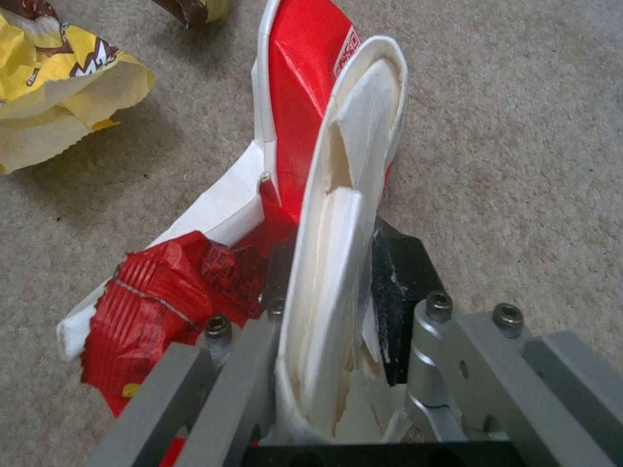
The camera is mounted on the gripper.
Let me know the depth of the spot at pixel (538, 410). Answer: Somewhere near 0.057 m.
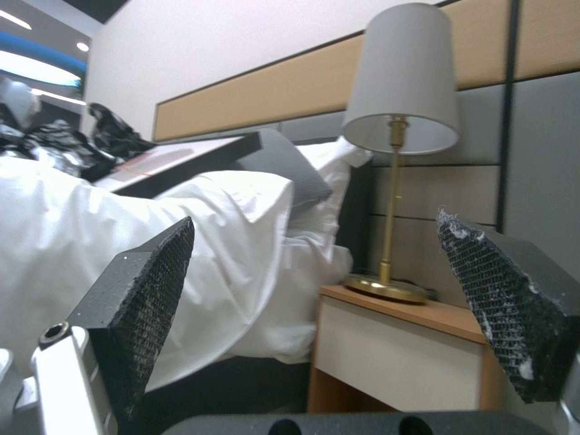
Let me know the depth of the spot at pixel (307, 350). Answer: Somewhere near 0.753 m.
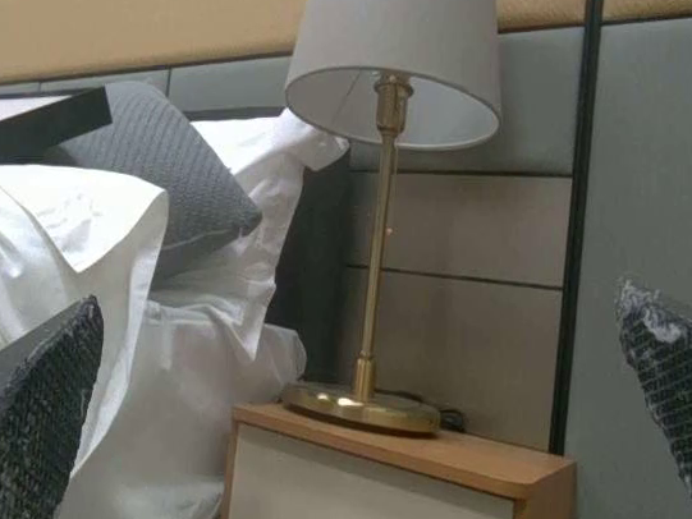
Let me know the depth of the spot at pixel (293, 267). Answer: Somewhere near 1.073 m.
